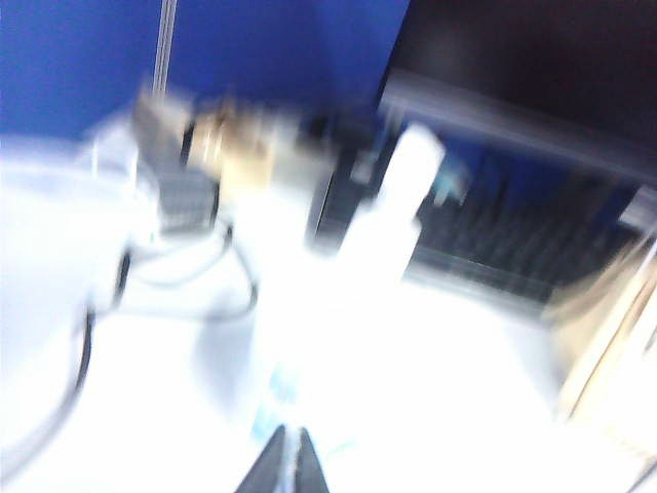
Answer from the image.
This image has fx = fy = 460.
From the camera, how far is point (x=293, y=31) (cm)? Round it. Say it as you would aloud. Fifty-four centimetres.
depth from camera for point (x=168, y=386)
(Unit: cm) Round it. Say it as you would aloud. Twenty-six centimetres.
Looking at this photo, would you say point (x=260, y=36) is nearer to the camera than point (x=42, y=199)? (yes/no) No.
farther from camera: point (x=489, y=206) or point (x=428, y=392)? Point (x=489, y=206).
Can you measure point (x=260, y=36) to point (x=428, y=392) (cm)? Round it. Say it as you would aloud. Forty-four centimetres.
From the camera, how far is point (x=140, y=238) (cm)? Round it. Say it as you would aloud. Thirty-two centimetres.
